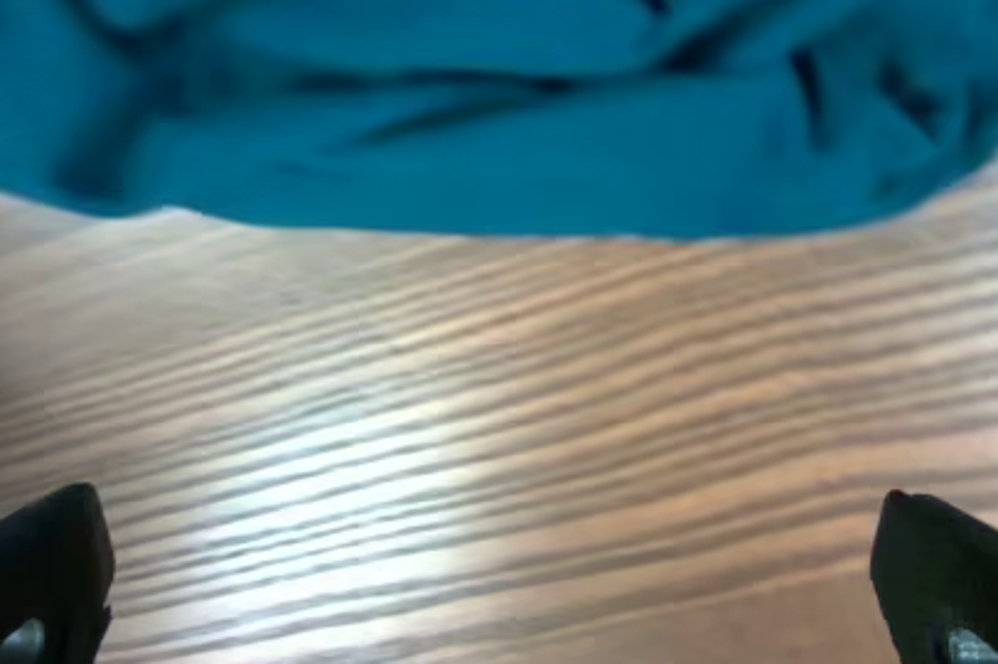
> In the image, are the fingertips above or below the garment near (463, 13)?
below
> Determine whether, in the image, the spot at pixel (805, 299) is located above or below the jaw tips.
above
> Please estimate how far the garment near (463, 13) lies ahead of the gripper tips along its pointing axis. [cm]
13.7 centimeters
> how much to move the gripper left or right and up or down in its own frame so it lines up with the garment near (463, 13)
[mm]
left 13 millimeters / up 38 millimeters
